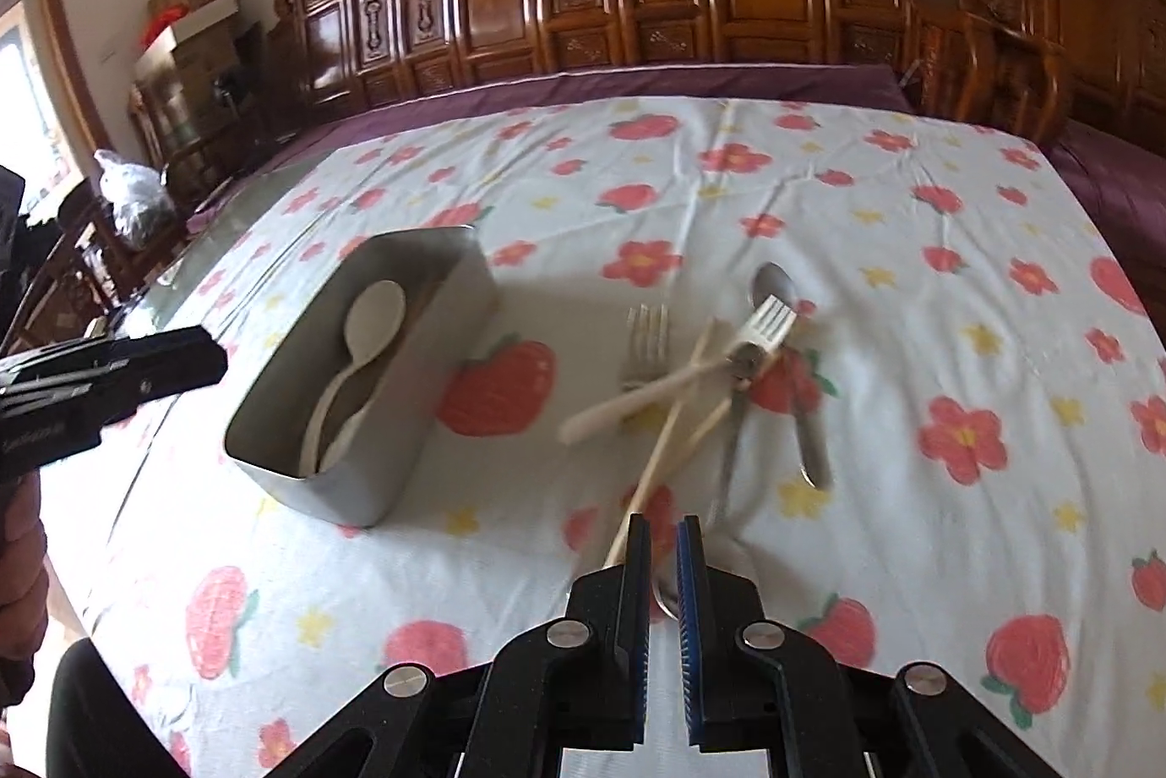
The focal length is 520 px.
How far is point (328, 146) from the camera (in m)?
1.11
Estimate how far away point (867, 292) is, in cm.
32.3
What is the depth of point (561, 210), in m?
0.43
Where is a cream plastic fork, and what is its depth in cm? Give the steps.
Position in the image: (770, 325)
Endpoints: (583, 440), (794, 313)
Apparent size = sqrt((794 - 583)^2 + (440 - 313)^2) = 246 px
Physical size ≈ 13.9 cm
Distance = focal length * physical size / apparent size = 520 * 13.9 / 246 = 29.4 cm
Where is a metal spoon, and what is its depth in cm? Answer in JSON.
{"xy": [770, 282], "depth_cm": 30.4}
